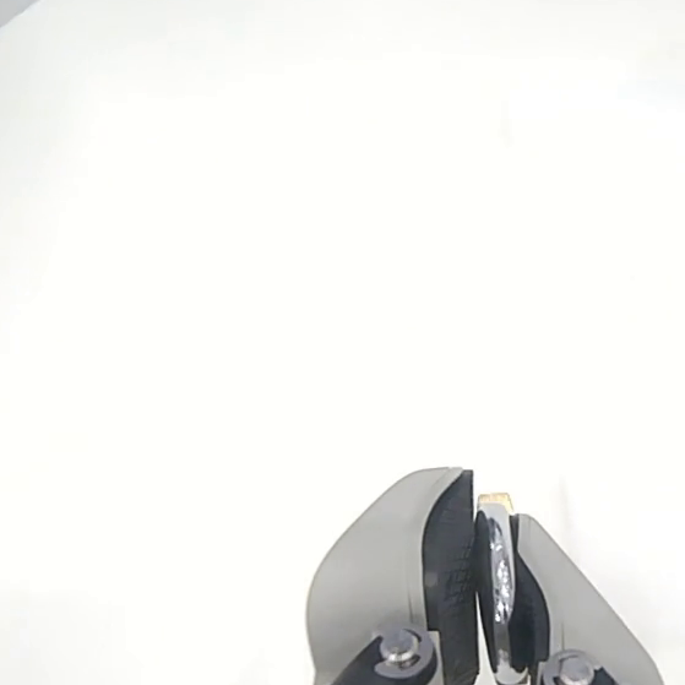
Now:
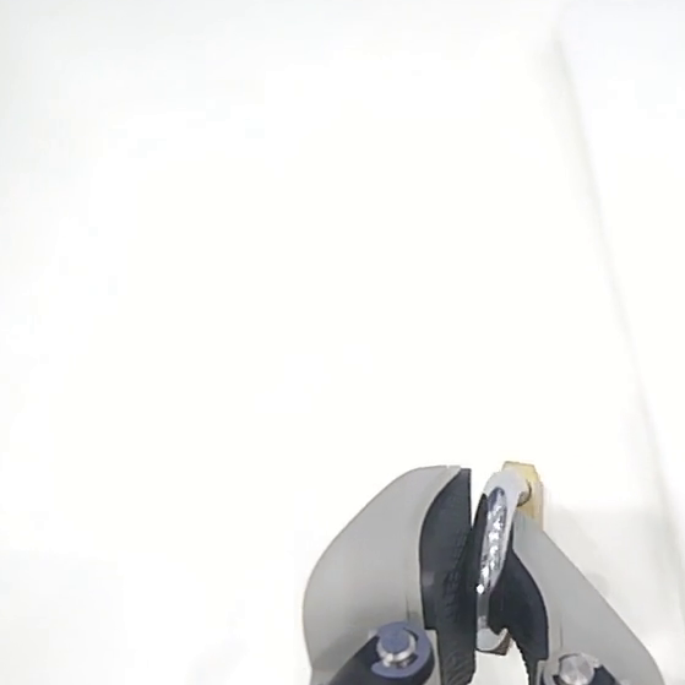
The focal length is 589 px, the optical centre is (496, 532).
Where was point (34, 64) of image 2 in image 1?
[82, 100]
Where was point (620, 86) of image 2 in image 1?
[551, 154]
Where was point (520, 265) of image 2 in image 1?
[458, 287]
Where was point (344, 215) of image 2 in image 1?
[320, 238]
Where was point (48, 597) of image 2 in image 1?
[31, 532]
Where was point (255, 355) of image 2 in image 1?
[234, 344]
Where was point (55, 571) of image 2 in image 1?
[41, 511]
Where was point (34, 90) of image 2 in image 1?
[80, 120]
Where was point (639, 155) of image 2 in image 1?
[561, 208]
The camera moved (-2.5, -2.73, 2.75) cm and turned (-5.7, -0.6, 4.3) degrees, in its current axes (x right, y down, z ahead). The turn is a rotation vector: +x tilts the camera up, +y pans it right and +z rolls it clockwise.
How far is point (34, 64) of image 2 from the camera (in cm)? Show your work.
Same point in image 1: (82, 100)
Lens distortion: too large to triangulate
Depth: about 17.7 cm
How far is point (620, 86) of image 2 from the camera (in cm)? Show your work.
Same point in image 1: (551, 154)
Lens distortion: too large to triangulate
Depth: about 16.5 cm
